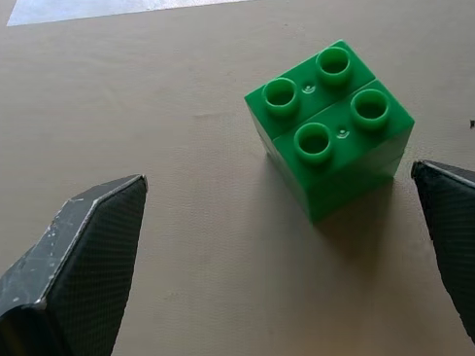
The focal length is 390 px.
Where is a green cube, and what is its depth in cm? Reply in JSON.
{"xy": [334, 130], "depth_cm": 10.0}
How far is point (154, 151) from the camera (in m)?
0.15
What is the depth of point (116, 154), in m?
0.16
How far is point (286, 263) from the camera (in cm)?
12.2
